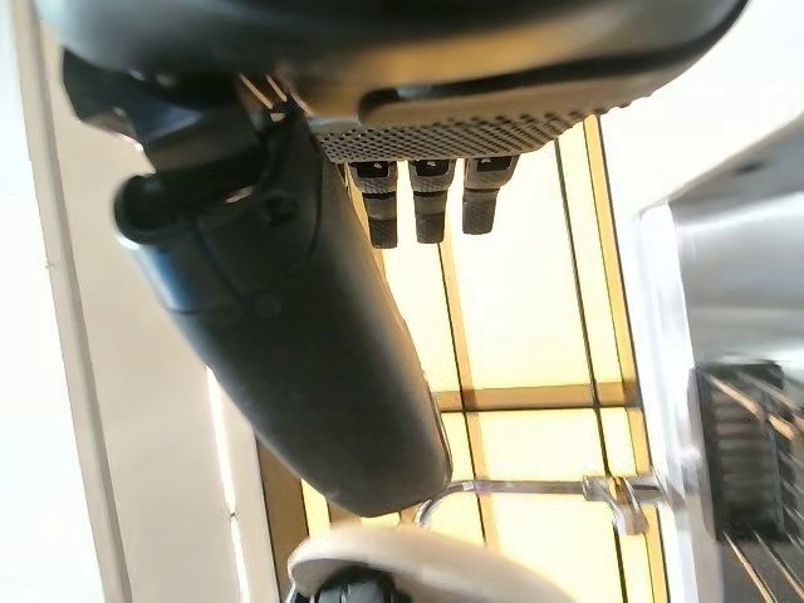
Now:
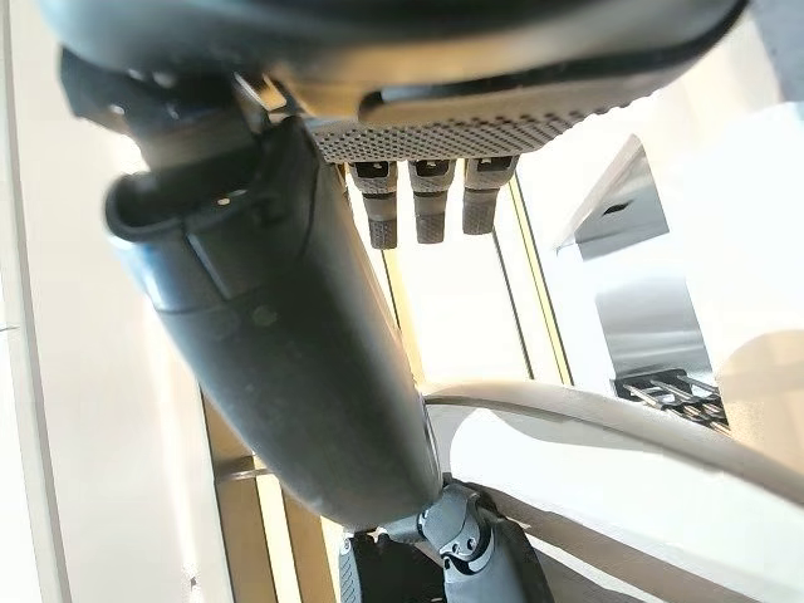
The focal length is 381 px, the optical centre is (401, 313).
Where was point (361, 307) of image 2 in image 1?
moved
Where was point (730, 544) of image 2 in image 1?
out of view
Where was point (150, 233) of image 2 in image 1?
on the gripper
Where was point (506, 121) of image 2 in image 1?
on the gripper
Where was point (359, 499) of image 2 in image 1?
on the gripper
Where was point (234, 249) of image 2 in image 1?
on the gripper
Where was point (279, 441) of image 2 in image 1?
on the gripper
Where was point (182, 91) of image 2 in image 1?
on the gripper
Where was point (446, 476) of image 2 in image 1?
hidden
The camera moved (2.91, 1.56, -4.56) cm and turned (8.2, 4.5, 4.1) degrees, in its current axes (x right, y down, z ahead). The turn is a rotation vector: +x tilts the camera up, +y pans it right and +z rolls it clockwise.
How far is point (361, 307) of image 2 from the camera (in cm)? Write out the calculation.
Same point in image 1: it moved, so can't triangulate
Depth ~ 6.5 cm
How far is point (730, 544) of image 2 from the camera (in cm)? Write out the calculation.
Same point in image 1: out of view, so can't triangulate
Depth ~ 10.4 cm
